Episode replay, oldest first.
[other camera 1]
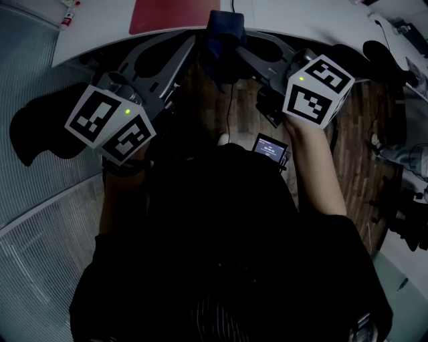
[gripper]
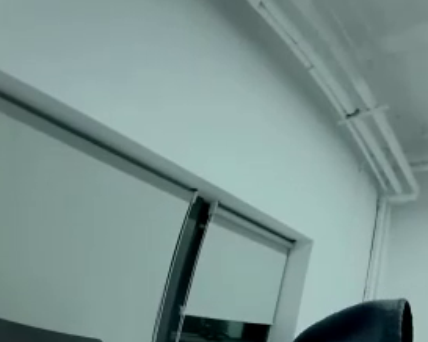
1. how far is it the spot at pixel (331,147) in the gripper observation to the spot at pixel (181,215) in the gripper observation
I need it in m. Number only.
1.25
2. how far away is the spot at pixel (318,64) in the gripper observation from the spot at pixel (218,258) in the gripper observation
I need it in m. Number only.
1.34
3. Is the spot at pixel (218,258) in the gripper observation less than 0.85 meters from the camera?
No.
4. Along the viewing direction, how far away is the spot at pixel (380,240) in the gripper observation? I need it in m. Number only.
1.71
